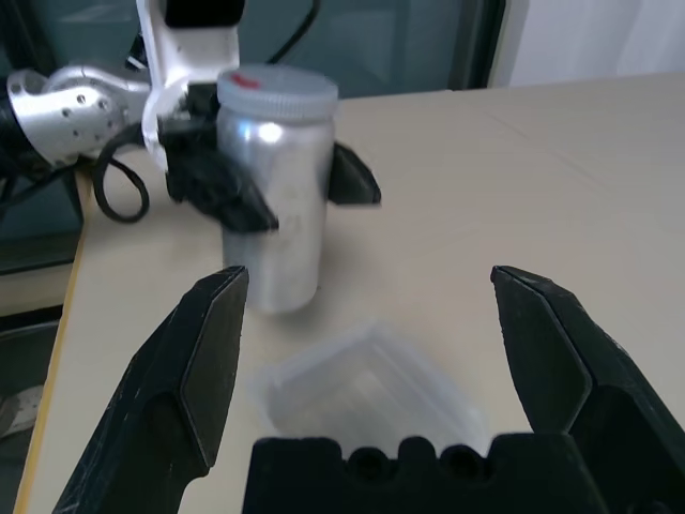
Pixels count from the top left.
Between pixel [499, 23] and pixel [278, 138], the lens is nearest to pixel [278, 138].
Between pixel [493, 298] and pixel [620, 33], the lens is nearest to pixel [493, 298].
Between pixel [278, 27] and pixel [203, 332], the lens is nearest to pixel [203, 332].
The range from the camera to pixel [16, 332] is 116.8 centimeters.
